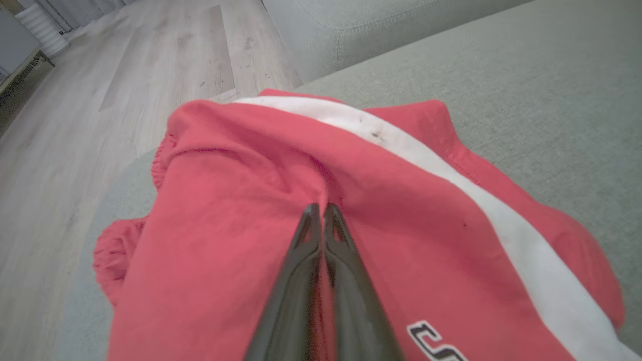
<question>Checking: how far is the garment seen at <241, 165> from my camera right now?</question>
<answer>12.3 cm</answer>
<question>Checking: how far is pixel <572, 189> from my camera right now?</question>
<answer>14.7 cm</answer>
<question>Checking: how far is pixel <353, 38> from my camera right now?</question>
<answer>42.8 cm</answer>
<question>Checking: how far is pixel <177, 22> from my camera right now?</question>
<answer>163.0 cm</answer>
